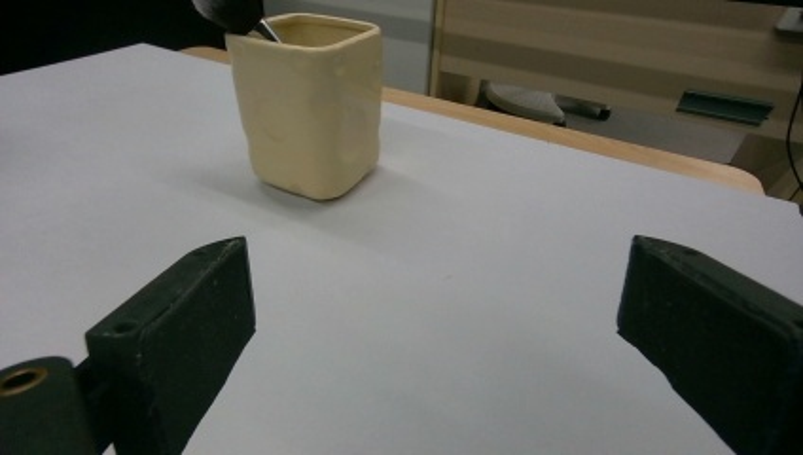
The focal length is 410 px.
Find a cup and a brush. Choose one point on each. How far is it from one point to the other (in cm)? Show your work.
Cup: at (307, 78), depth: about 24.1 cm
Brush: at (237, 23), depth: about 24.5 cm
Difference in the image plane: about 5.5 cm
Depth difference = 24.5 - 24.1 = 0.4 cm
Distance = sqrt(difference in the image plane^2 + depth difference^2) = sqrt(5.5^2 + 0.4^2) = 5.5 cm
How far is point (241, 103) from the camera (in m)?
0.278
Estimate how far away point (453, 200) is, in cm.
31.5
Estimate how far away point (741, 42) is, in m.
1.069
